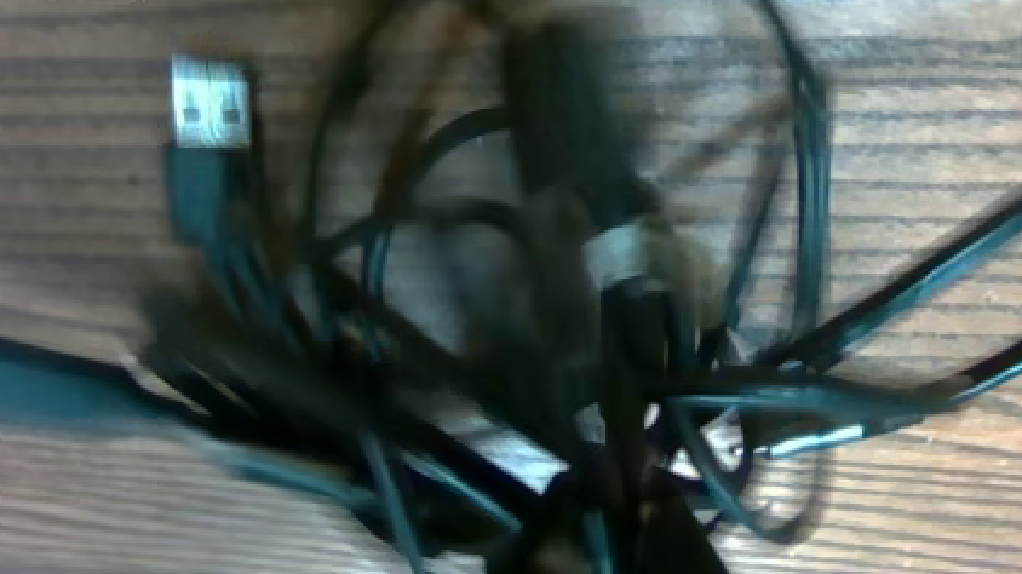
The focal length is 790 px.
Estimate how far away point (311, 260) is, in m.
0.152
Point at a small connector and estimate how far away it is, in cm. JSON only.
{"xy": [211, 88], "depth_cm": 13.7}
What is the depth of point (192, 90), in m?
0.137
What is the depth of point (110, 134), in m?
0.140
